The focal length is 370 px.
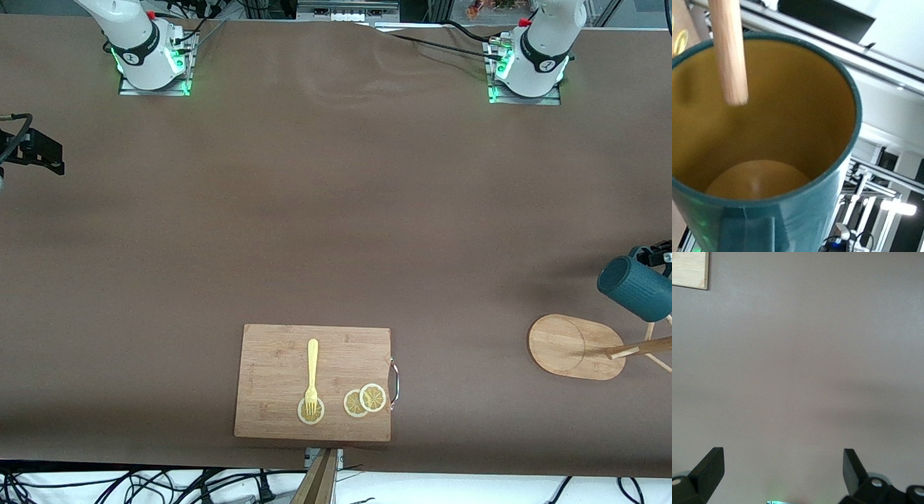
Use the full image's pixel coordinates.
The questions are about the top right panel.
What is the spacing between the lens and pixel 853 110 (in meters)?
0.144

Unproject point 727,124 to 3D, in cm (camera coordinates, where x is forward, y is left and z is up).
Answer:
(18.4, 3.6, 0.1)

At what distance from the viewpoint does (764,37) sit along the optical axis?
0.510 ft

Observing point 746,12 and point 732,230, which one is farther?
point 746,12

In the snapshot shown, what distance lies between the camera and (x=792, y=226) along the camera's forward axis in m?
0.131

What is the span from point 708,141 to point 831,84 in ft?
0.222

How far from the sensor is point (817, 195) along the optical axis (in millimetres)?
124

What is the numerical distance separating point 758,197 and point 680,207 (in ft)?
0.233

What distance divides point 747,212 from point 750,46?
7.6 centimetres

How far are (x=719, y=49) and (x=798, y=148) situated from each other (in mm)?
84

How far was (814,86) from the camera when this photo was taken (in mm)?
168

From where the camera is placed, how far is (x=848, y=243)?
3.539 ft

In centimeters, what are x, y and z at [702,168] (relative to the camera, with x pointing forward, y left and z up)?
(18.7, 4.9, -2.2)

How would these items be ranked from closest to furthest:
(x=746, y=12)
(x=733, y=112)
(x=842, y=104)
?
1. (x=842, y=104)
2. (x=733, y=112)
3. (x=746, y=12)

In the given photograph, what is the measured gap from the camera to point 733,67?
0.451 feet

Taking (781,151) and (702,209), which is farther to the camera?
(781,151)

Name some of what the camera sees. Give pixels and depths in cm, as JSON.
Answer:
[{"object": "rack", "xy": [802, 28], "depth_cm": 73.5}]

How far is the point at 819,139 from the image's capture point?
7.29 inches
